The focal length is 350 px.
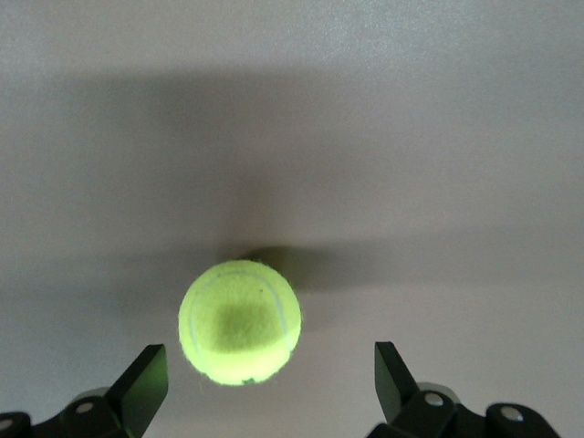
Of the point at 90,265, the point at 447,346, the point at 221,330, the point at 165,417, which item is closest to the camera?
the point at 221,330

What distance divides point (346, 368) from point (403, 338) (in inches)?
1.87

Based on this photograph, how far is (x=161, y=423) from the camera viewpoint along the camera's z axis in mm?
281

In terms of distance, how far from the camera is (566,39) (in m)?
0.169

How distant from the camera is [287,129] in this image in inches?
7.37

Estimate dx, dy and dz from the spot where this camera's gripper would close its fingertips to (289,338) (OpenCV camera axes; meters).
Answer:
(0.009, 0.002, 0.020)

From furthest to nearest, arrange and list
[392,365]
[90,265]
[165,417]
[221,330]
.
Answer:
[165,417] > [90,265] > [221,330] > [392,365]

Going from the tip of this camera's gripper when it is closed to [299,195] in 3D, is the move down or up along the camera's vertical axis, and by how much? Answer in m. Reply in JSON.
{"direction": "up", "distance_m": 0.074}

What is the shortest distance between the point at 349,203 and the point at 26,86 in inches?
7.10

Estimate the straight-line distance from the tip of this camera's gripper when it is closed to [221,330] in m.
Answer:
0.026

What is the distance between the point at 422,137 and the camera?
189 mm

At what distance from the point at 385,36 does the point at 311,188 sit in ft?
0.278

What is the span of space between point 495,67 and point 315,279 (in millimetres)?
152

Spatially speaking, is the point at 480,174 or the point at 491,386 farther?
the point at 491,386

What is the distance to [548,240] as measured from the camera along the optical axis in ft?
0.700

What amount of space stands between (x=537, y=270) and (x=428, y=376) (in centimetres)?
10.7

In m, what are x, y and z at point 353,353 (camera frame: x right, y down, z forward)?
(0.042, 0.095, 0.250)

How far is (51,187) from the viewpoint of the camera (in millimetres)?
201

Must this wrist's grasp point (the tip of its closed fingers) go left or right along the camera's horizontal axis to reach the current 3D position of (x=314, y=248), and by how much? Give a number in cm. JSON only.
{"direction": "right", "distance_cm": 2.3}

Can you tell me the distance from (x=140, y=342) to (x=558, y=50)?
0.990ft

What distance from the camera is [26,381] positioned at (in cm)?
26.3

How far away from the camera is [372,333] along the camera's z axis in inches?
9.57

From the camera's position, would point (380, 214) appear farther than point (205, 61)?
Yes

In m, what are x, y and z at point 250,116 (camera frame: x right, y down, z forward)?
(-0.023, -0.054, 0.185)

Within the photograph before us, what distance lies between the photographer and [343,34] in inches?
6.65

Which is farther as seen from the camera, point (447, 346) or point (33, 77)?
point (447, 346)

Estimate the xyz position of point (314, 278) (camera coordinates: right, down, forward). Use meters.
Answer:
(0.013, 0.037, 0.225)
